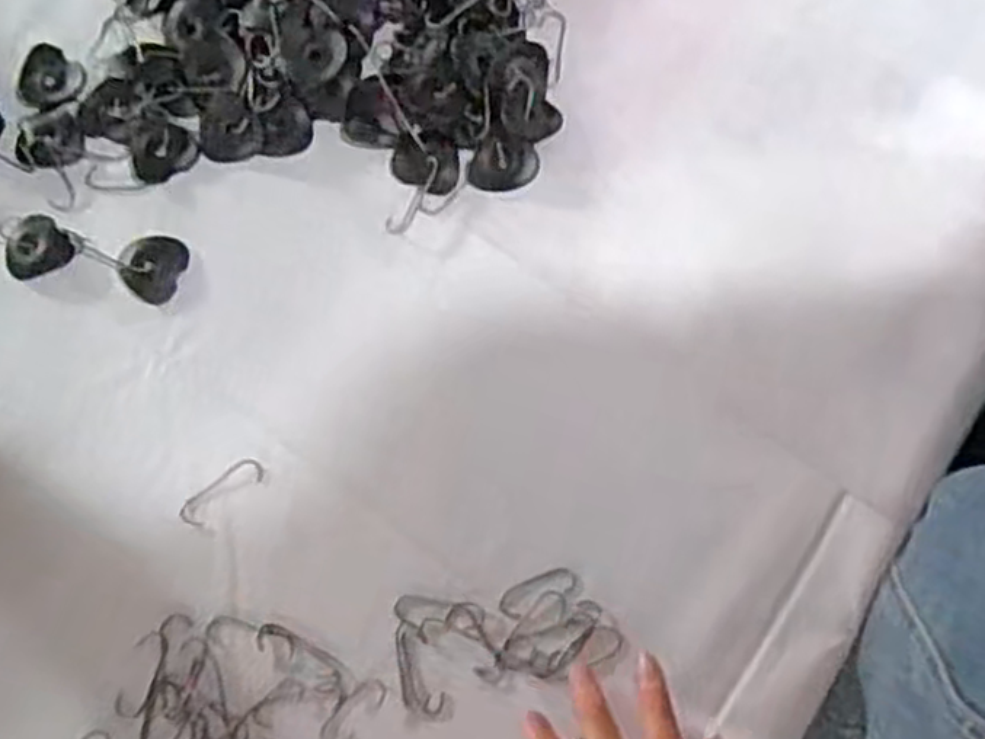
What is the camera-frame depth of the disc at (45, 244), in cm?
54.1
